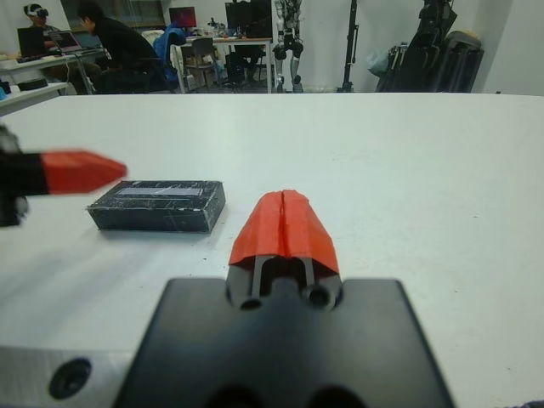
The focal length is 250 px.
The distance between the camera and the box at (x=157, y=213) comes out to 8.8 inches.
The vector from the person at (x=115, y=38) to the shiny crinkly lid at (x=162, y=192) has a length of 100.6 inches.
Measured from the camera, the person at (x=115, y=38) is 78.4 inches away.
Of point (x=35, y=274) and point (x=112, y=24), the camera is farther from point (x=112, y=24).
The distance between the lens and the shiny crinkly lid at (x=162, y=192) is 9.6 inches.
From the lens, point (x=137, y=337) is about 6.1 inches away.
Seen from the camera, of point (x=277, y=28) and point (x=477, y=24) the further one is point (x=277, y=28).
